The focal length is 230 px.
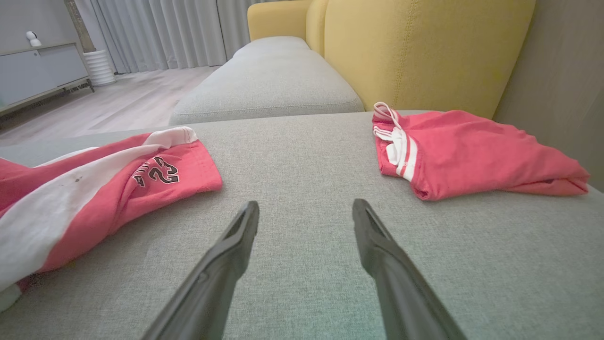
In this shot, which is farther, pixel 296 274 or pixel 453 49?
pixel 453 49

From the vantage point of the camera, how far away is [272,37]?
8.005 ft

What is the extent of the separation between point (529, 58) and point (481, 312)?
2.160 feet

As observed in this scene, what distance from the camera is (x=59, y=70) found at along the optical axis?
2.13 m

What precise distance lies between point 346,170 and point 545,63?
1.902 feet

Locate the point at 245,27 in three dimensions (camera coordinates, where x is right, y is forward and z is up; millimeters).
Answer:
(-814, 3252, 2292)

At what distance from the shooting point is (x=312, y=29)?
1.86 meters

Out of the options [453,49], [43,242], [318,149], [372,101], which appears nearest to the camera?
[43,242]

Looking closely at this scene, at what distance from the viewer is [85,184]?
18.3 centimetres

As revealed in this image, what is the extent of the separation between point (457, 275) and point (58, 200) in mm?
297

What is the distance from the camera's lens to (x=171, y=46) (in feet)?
10.79

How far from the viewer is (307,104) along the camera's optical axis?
0.63 metres

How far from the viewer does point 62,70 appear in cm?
215.8

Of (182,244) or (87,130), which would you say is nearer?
(182,244)

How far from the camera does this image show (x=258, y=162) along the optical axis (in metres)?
0.28

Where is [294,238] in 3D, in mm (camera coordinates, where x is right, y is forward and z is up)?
(-6, 192, -41)

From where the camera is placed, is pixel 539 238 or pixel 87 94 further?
pixel 87 94

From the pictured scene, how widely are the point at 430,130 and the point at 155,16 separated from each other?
4.18m

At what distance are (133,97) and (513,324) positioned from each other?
9.424 feet

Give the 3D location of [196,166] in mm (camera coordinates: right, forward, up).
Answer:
(-122, 267, 25)

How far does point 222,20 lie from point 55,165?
3.88 metres

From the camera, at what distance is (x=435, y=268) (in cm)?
17.2

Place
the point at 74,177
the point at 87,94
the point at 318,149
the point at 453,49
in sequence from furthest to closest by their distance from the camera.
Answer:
1. the point at 87,94
2. the point at 453,49
3. the point at 318,149
4. the point at 74,177
